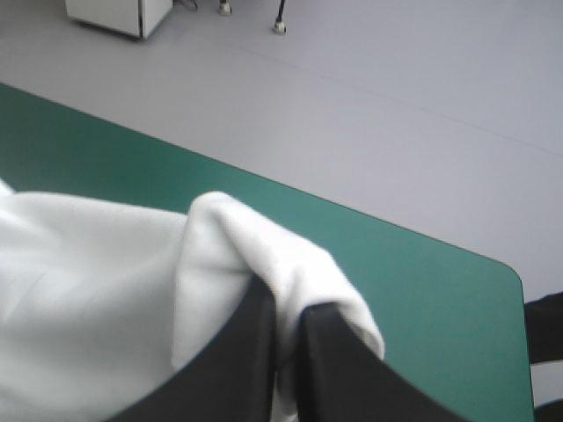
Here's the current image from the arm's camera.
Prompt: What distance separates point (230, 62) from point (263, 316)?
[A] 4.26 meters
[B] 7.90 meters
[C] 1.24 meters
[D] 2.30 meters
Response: D

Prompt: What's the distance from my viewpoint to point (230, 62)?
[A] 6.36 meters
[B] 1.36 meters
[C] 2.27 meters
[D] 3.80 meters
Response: C

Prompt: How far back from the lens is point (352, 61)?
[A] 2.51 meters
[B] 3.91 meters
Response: A

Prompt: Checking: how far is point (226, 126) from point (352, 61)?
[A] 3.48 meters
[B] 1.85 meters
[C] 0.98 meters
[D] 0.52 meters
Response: C

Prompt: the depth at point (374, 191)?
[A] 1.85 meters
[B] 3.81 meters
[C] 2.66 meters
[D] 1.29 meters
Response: A

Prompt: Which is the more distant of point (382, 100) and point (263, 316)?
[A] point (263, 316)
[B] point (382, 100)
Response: B

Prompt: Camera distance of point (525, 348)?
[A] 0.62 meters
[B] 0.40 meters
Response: A

